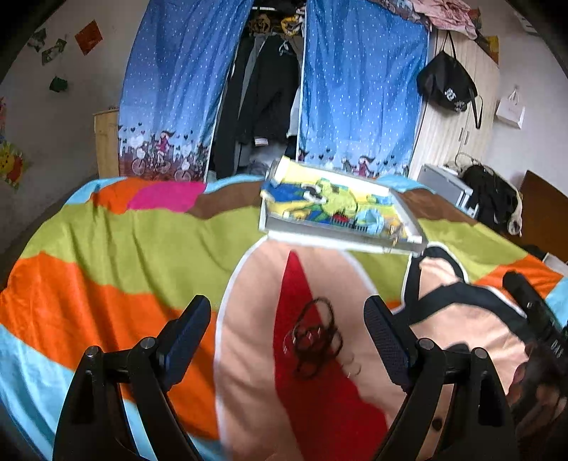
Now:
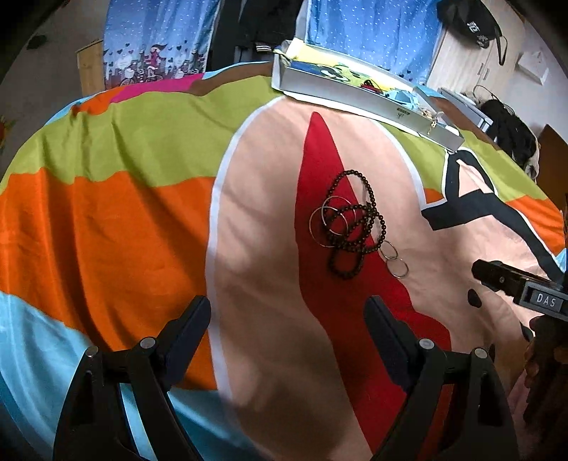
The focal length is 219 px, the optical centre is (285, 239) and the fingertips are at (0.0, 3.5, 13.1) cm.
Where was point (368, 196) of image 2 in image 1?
[330, 317]
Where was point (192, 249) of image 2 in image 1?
[204, 359]
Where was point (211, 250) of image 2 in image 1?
[216, 360]
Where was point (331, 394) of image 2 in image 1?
[292, 455]
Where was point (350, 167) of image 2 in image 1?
[317, 296]
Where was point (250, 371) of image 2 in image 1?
[242, 434]
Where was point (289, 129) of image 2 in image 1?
[271, 270]
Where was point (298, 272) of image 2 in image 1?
[274, 379]
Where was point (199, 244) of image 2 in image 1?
[208, 355]
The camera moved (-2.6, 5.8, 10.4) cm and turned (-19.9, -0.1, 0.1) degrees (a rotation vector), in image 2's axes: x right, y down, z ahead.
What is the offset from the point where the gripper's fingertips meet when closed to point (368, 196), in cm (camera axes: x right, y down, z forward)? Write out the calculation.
In image 1: (330, 317)
Lens distortion: too large to triangulate
Depth ≈ 24.9 cm
Right of the camera ≈ 10.1 cm
Down from the camera ≈ -5.2 cm
From the fingertips = (right, down, depth) - fingertips = (10.1, -5.2, 24.9) - (0.0, 3.5, 13.1) = (10.1, -8.7, 11.8) cm
Between the fingers? no
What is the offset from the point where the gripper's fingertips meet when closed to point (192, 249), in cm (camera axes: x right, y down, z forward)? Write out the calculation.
In image 1: (204, 359)
Lens distortion: too large to triangulate
Depth ≈ 17.0 cm
Right of the camera ≈ -7.8 cm
Down from the camera ≈ 0.9 cm
From the fingertips = (right, down, depth) - fingertips = (-7.8, 0.9, 17.0) - (0.0, 3.5, 13.1) = (-7.8, -2.6, 3.9) cm
Between the fingers? no
